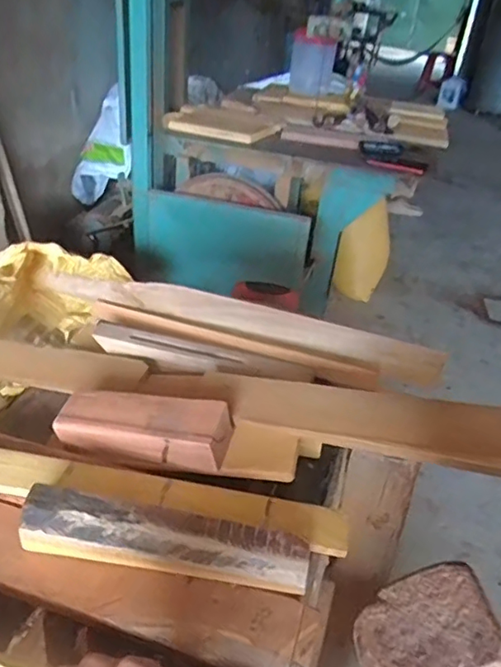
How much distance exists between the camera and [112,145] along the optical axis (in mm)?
2452

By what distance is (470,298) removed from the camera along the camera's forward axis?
260.2 cm

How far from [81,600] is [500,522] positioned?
50.59 inches

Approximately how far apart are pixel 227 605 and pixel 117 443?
19.4 cm

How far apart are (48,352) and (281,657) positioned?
0.46m

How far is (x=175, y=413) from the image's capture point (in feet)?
1.84

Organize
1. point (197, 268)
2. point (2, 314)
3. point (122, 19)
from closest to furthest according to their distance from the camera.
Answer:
point (2, 314), point (122, 19), point (197, 268)

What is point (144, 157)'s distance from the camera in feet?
6.14

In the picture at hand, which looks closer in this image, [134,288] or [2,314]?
[134,288]

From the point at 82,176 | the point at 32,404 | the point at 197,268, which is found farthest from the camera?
the point at 82,176

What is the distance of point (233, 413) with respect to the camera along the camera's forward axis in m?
0.60

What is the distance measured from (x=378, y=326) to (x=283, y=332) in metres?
1.75

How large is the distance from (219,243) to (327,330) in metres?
1.15

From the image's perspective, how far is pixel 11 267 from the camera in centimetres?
144.7

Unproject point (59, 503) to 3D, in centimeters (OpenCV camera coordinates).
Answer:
(-16.6, 14.8, 47.4)

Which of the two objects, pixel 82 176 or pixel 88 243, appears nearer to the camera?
pixel 88 243

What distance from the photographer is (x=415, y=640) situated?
184 mm

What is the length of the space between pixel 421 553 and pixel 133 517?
1.04 m

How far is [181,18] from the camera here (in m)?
2.07

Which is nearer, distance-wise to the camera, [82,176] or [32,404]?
[32,404]

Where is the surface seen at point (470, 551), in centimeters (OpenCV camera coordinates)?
(54.5, 54.1, 137.9)

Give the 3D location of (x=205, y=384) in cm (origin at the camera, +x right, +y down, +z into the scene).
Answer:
(-5.2, 5.8, 63.4)

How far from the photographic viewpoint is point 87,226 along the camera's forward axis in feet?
7.59
